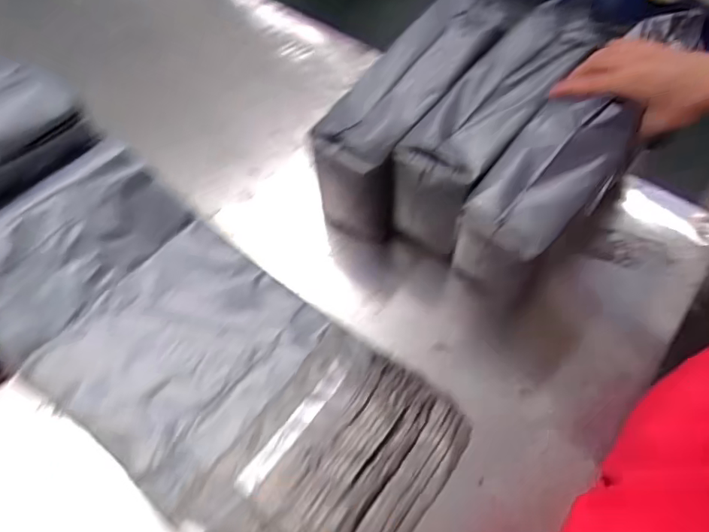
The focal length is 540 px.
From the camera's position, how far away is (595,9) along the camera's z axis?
8.110 feet

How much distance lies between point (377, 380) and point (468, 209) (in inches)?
7.12

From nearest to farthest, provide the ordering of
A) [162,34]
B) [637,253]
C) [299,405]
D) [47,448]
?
[299,405] → [47,448] → [637,253] → [162,34]

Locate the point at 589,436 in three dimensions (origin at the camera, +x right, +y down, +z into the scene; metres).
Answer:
(0.228, 0.165, 0.537)

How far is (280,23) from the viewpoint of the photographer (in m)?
0.912

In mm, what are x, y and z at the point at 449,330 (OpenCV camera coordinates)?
(106, 71, 610)

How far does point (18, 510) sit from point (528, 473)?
50.7 cm

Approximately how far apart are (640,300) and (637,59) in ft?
0.879

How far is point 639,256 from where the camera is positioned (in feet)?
2.087

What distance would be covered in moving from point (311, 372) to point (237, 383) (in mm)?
75

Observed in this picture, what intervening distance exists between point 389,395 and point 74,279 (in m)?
0.352

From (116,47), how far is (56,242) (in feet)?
1.964

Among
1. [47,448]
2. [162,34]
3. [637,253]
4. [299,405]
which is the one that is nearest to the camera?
[299,405]

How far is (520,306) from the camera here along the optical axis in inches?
25.55

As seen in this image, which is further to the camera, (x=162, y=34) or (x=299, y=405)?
(x=162, y=34)

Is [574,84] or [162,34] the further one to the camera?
[162,34]

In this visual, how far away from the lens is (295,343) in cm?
54.8

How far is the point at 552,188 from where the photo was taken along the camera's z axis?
0.510 metres

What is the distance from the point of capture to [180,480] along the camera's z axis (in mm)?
479

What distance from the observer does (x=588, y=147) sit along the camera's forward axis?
1.721ft

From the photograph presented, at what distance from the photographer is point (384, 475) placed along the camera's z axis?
19.50 inches

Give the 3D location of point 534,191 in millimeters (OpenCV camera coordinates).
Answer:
(168, -69, 507)
